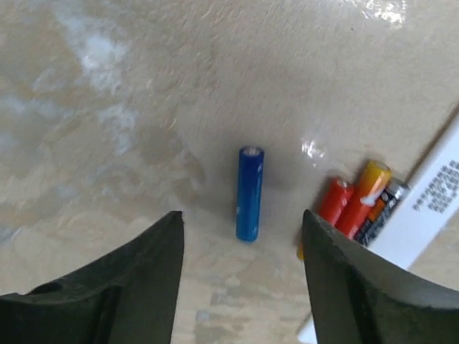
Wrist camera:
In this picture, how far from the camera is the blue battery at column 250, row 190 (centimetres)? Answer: Approximately 15.6 cm.
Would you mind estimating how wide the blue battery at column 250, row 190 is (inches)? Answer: Close to 0.4 in.
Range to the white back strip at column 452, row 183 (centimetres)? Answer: The camera is 16.2 cm from the white back strip at column 452, row 183.
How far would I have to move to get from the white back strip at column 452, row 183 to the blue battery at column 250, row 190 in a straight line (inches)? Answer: They're about 3.5 in apart.
